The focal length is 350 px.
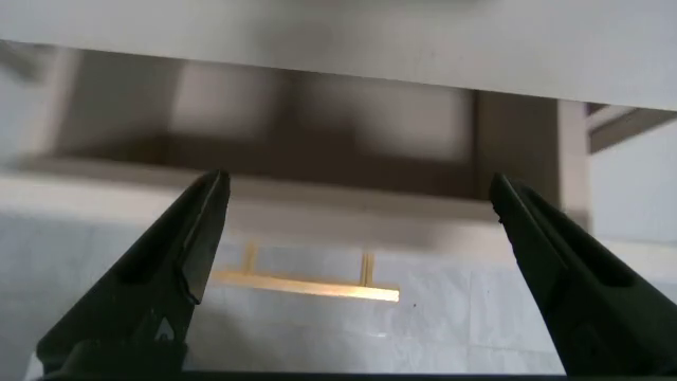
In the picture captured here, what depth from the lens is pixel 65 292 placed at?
667 millimetres

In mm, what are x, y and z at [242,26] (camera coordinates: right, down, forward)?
(-44, -75, 160)

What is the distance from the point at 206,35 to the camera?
0.551 feet

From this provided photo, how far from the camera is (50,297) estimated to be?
66.6 cm

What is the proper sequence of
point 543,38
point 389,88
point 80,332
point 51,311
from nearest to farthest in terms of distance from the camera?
point 80,332
point 543,38
point 389,88
point 51,311

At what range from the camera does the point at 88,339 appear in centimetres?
6.5

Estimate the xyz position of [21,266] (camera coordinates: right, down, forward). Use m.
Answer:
(-0.623, 0.152, 0.679)

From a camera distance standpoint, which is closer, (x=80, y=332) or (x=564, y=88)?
(x=80, y=332)

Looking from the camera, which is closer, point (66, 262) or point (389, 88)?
point (389, 88)

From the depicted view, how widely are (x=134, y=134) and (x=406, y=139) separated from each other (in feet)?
0.88

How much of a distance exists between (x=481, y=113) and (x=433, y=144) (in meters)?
0.06

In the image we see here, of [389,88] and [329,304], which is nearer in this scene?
[389,88]

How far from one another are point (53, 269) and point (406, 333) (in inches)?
28.11

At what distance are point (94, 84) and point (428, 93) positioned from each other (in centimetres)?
31.6

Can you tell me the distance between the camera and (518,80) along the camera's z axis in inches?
7.55

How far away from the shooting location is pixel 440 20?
0.15 m

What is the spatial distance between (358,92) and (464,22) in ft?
0.80

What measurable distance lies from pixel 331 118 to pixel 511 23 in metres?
0.25

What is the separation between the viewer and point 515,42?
0.16 m

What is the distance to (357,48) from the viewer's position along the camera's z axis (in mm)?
172

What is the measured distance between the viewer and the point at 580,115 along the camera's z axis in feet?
0.80

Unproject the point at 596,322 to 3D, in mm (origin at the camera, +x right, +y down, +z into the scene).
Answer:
(60, 31, 79)

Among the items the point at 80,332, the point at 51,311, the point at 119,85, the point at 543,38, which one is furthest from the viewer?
the point at 51,311
